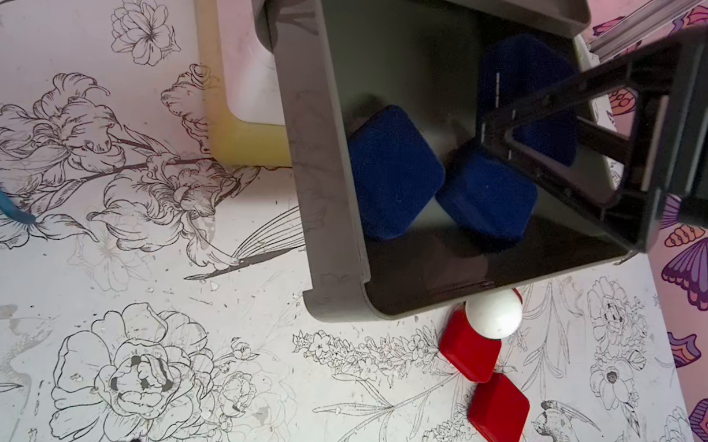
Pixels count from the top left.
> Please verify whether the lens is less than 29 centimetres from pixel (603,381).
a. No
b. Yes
a
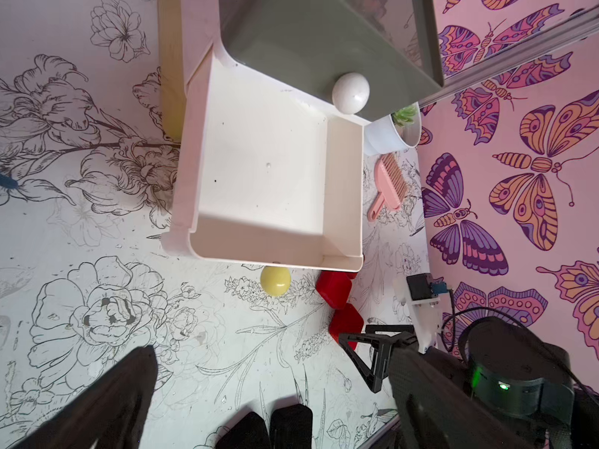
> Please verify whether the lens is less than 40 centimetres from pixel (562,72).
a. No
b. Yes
a
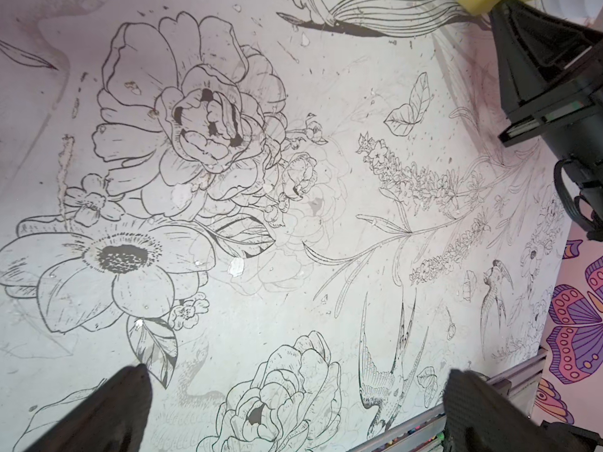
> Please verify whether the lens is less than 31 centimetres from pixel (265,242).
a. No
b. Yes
b
